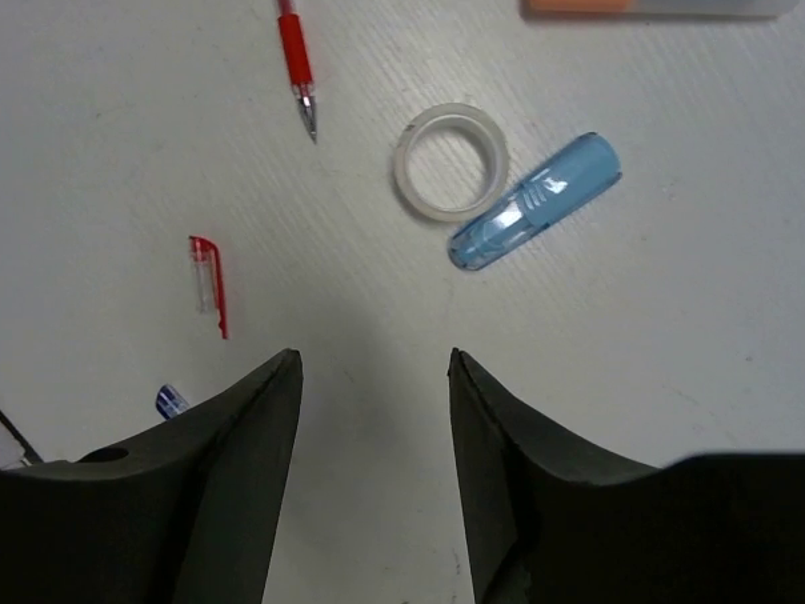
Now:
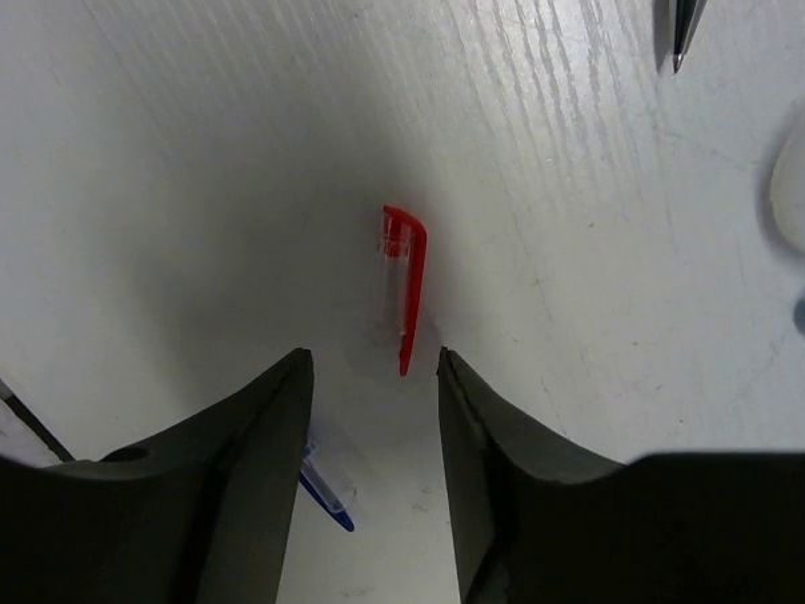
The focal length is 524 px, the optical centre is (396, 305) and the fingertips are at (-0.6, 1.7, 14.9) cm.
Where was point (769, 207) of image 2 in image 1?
[403, 195]
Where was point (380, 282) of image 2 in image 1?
[198, 280]
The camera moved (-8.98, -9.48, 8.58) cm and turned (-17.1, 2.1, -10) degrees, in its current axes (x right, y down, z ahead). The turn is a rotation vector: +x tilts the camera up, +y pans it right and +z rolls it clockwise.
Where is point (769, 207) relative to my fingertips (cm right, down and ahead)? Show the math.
Match in image 1: (403, 195)
Lens distortion: small
With the camera's turn undone = (403, 195) rotated by (17.1, -2.1, 10) degrees = (419, 18)
Parallax in x = 419 − 769 = -350 px
Pixels from centre = 419 − 396 = 23 px
Depth = (focal length × move right − pixels from centre × move ahead) / parallax = (524 × (-8.98) − 23 × 8.58) / (-350) = (-4705.52 − 197.34) / (-350) = -4902.86 / (-350) = 14.0 cm
Right of the camera ≈ 10.1 cm
Down from the camera ≈ -2.7 cm
Offset = (right, down, depth) − fingertips = (10.1, -2.7, 14.0) − (-0.6, 1.7, 14.9) = (10.7, -4.4, -0.9) cm
If I closed now, would that point be between the fingertips? no
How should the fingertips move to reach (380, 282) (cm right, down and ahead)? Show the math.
Match in image 1: (198, 280)
Lens distortion: small
With the camera's turn undone = (198, 280) rotated by (17.1, -2.1, 10) degrees = (183, 75)
Parallax in y = 75 − 282 = -207 px
Pixels from centre = 75 − 305 = -230 px
Depth = (focal length × move down − pixels from centre × move ahead) / parallax = (524 × (-9.48) − (-230) × 8.58) / (-207) = (-4967.52 − (-1973.4)) / (-207) = -2994.12 / (-207) = 14.5 cm
Right of the camera = (x − centre x) × depth / focal length = (380 − 396) × 14.5 / 524 = -0.4 cm
Down from the camera = (y − centre y) × depth / focal length = (282 − 305) × 14.5 / 524 = -0.6 cm
Offset = (right, down, depth) − fingertips = (-0.4, -0.6, 14.5) − (-0.6, 1.7, 14.9) = (0.2, -2.3, -0.4) cm
If I closed now, would that point be between the fingertips? maybe
